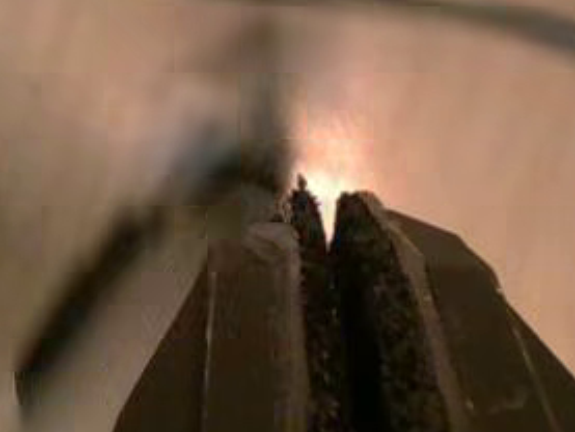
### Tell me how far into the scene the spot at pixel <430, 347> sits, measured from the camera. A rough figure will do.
~0.07 meters.

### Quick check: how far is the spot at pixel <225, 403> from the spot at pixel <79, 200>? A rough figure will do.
~0.56 meters.

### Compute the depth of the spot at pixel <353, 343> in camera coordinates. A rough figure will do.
~0.08 meters.

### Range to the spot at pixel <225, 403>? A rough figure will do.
~0.07 meters.

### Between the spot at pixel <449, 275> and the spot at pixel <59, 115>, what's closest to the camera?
The spot at pixel <449, 275>.

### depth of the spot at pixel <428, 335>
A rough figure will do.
~0.07 meters.

